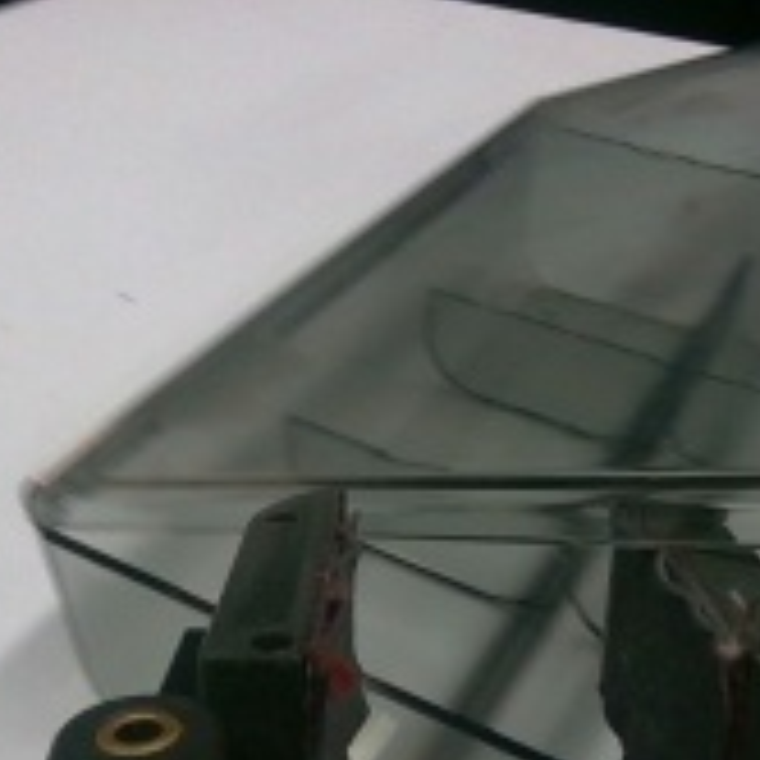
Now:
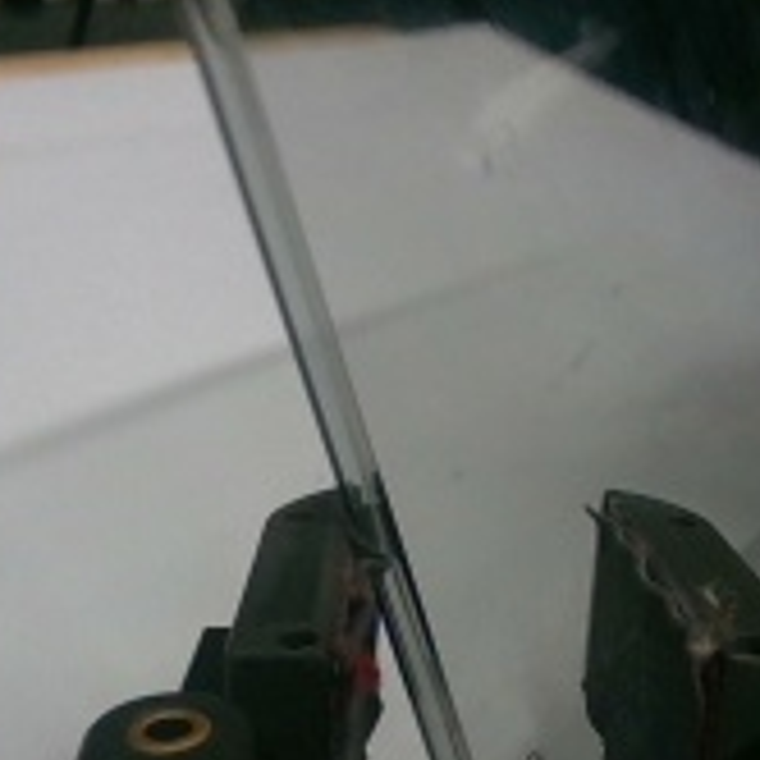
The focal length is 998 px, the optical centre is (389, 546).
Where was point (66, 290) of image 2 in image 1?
out of view
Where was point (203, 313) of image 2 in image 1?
out of view
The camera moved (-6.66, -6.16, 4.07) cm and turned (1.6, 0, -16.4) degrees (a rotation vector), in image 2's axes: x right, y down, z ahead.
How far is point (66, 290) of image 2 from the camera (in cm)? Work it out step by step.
Match in image 1: out of view, so can't triangulate
Depth by eye: about 25.4 cm
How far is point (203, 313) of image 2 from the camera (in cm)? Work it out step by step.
Match in image 1: out of view, so can't triangulate
Depth by eye: about 26.0 cm
